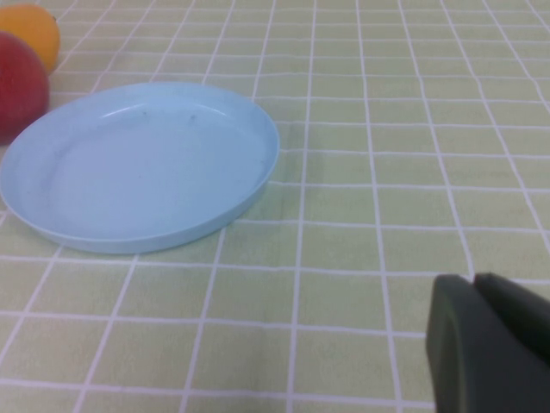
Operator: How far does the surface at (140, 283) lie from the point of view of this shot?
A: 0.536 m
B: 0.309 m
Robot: B
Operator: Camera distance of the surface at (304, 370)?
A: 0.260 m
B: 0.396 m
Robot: A
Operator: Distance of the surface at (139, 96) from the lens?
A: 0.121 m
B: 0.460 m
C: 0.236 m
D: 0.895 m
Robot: B
